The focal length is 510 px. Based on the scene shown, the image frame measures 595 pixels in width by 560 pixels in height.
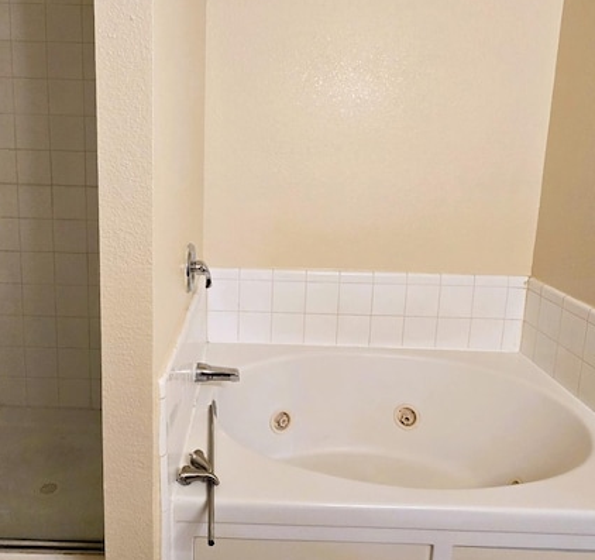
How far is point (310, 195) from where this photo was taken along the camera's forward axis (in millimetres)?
1955

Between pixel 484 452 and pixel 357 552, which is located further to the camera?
pixel 484 452

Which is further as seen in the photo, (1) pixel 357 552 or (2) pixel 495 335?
(2) pixel 495 335

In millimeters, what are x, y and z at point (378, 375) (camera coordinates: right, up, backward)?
(303, -364, -2045)

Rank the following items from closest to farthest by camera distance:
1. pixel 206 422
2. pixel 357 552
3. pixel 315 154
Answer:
pixel 357 552
pixel 206 422
pixel 315 154

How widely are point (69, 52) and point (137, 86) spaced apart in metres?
1.48

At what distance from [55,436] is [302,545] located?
1.31 m

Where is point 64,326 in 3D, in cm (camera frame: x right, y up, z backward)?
(-109, -22, -230)

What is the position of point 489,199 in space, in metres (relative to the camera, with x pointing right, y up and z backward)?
(0.72, 0.31, -2.02)

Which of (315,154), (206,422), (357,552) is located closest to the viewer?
(357,552)

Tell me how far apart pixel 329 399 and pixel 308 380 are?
4.5 inches

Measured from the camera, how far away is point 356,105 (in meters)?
1.88

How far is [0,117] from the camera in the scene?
207cm

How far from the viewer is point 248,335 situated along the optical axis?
206 centimetres

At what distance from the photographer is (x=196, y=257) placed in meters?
1.73

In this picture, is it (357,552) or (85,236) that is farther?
(85,236)

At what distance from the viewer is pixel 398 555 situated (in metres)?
1.31

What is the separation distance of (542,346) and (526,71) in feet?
3.29

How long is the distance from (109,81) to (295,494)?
1.02 meters

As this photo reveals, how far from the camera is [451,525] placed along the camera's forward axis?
1.29 meters

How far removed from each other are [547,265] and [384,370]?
2.32 ft

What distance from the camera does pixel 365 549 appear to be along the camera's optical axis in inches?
51.0

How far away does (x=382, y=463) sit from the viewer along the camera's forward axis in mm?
2009
